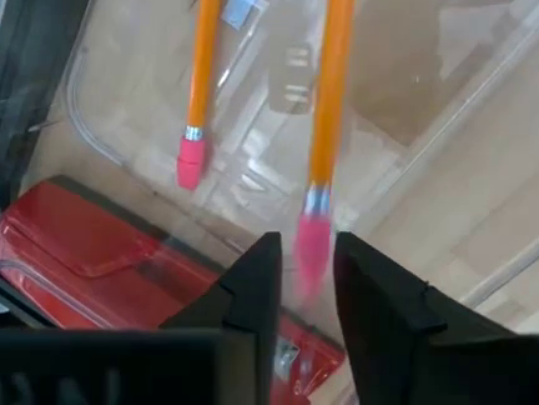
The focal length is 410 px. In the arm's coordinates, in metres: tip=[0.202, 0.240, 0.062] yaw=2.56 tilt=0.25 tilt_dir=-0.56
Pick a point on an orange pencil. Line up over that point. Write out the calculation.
Orange pencil: pixel (192, 141)
Going straight down, the gripper lands at: (338, 171)
Error right in the image ≈ -0.062 m
Error up in the image ≈ 0.012 m
Image right, in the arm's axes = (cos(yaw), sin(yaw)) = (cos(2.56), sin(2.56)) = (-0.836, 0.549)
Image up, in the arm's axes = (-sin(yaw), cos(yaw)) = (-0.549, -0.836)
Move = error right · image right + error up · image up = -0.062 · (-0.836, 0.549) + 0.012 · (-0.549, -0.836) = (0.045, -0.044) m
New position = tip + move = (0.202, 0.240) + (0.045, -0.044) = (0.247, 0.196) m
Length of the move = √(0.045² + (-0.044)²) = 0.063 m
Already lined up (within 0.02 m)? 0.063 ≥ 0.02, so no
